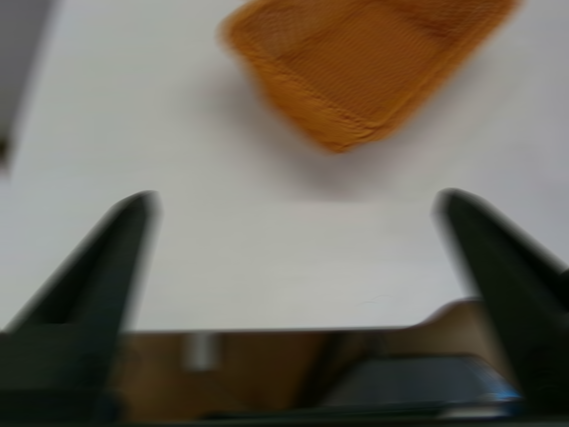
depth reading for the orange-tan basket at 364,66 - 45.8 centimeters
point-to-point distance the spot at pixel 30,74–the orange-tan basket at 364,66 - 70.9 centimeters
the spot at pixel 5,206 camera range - 35.4 centimeters
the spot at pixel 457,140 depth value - 44.2 centimeters
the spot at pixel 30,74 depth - 77.8 centimeters
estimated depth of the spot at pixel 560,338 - 7.3 centimeters
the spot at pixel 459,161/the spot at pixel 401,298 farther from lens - the spot at pixel 459,161
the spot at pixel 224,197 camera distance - 38.5 centimeters
